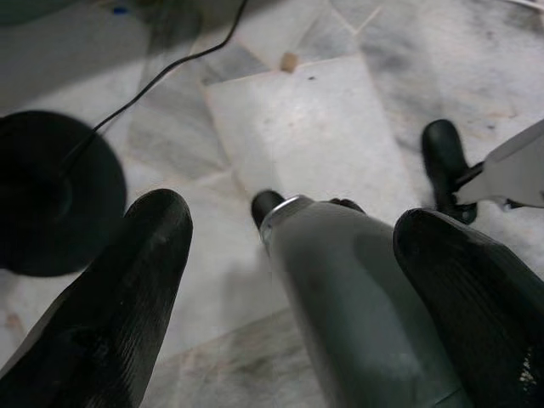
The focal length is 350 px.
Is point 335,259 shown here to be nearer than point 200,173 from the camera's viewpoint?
Yes

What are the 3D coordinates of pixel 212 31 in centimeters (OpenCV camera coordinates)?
(-10.8, -30.3, 59.9)

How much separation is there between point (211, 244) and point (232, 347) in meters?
0.195

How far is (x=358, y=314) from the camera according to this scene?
0.103 meters

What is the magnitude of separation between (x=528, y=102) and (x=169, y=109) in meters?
0.648

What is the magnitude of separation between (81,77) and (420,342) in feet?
2.253

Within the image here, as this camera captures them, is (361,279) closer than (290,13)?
Yes

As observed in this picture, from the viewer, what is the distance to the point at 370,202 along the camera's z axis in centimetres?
62.8

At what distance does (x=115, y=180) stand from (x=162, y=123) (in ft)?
0.428

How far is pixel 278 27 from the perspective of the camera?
602 millimetres

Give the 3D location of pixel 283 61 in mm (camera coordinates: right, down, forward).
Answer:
(17, -254, 607)

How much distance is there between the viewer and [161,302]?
75mm

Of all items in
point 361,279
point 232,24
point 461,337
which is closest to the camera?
point 461,337

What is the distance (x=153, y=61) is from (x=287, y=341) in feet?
1.828

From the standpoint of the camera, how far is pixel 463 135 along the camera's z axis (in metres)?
0.624

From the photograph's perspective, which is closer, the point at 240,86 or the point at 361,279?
the point at 361,279

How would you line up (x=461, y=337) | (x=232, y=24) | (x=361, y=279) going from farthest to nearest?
(x=232, y=24)
(x=361, y=279)
(x=461, y=337)

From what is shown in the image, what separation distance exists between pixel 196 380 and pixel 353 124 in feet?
1.811

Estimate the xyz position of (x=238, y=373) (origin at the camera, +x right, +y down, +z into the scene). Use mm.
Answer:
(-66, 313, 642)

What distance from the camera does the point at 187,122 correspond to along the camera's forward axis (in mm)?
612

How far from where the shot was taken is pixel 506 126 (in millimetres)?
625

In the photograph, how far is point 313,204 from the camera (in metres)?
0.289

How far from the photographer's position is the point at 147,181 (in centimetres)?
62.0
